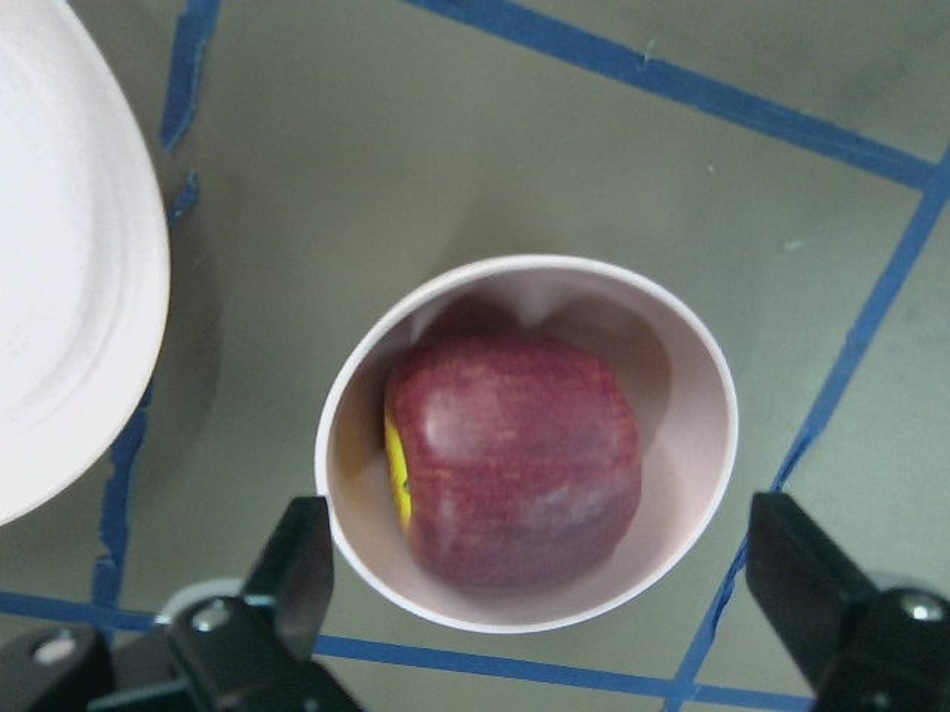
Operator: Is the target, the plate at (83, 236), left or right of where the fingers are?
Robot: left
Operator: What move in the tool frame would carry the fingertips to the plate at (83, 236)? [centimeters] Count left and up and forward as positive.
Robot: (12.9, 6.3, 5.2)
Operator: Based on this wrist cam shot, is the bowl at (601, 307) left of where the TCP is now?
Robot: No.
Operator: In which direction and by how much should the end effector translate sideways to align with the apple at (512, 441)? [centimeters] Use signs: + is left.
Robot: 0.5
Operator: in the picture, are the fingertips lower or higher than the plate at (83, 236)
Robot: Lower.
